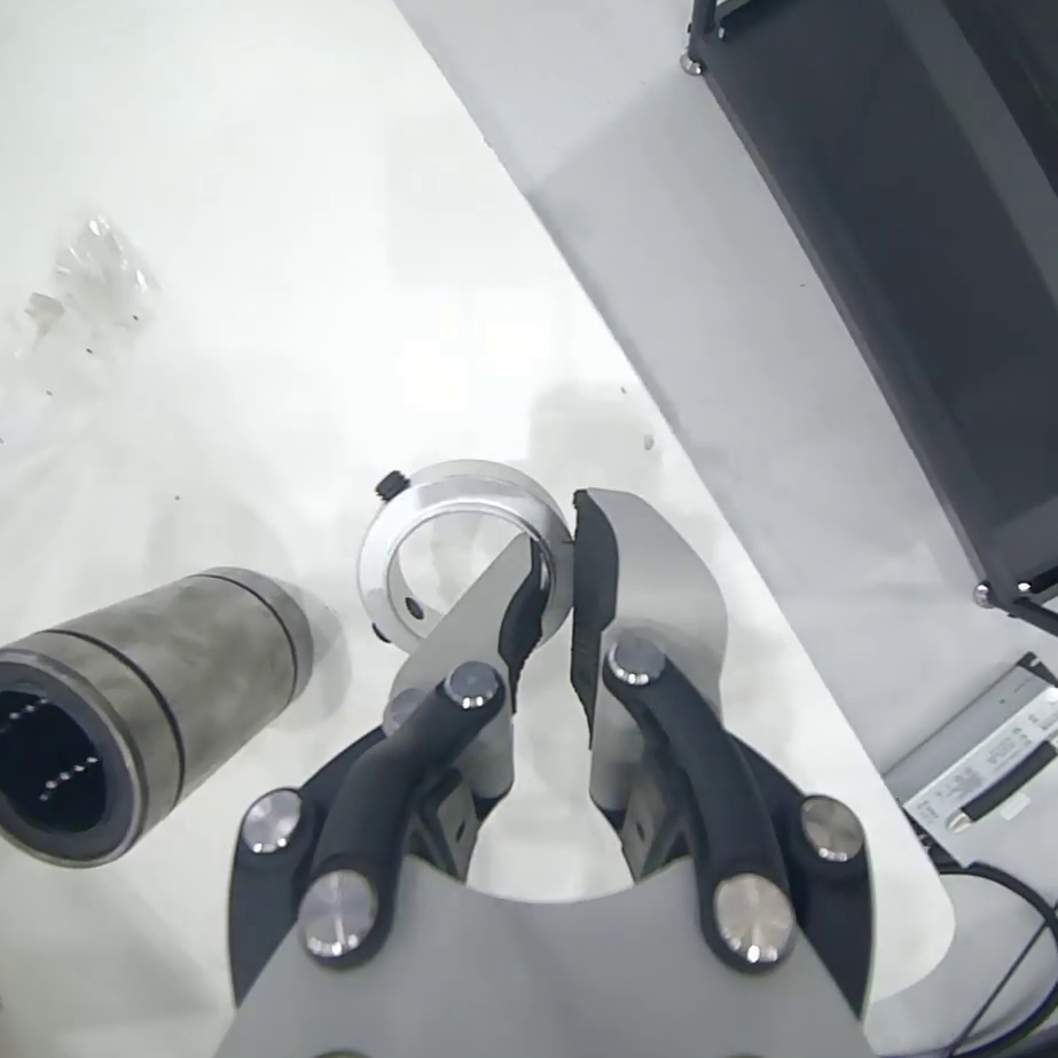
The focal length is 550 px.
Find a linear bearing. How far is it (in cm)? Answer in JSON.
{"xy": [123, 719], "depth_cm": 10.7}
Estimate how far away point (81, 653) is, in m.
0.111
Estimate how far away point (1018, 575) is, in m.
0.658
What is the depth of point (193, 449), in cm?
16.6
